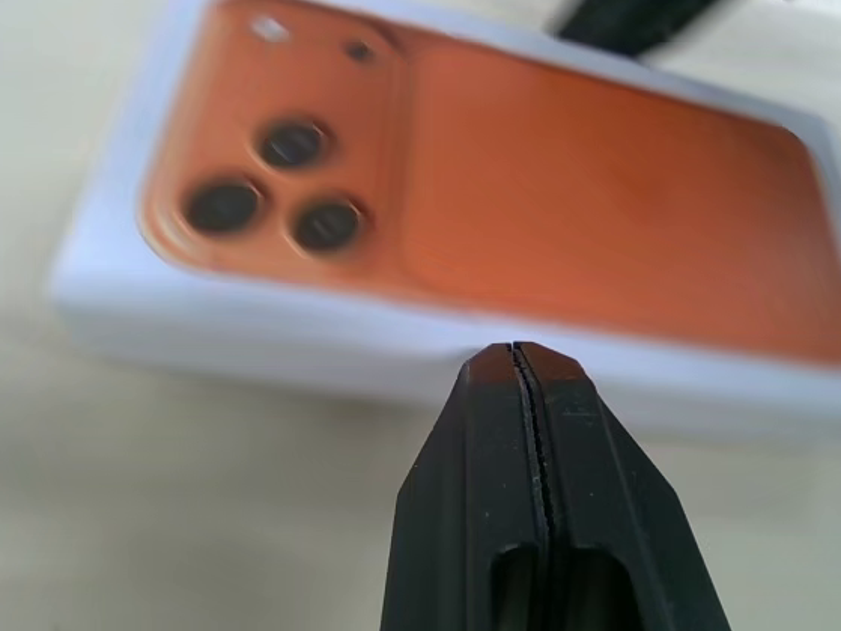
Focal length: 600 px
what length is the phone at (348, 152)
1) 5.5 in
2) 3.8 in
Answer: 1
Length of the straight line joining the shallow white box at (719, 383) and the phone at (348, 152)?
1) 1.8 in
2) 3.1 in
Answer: 2
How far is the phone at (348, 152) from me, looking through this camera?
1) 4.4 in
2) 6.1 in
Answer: 1
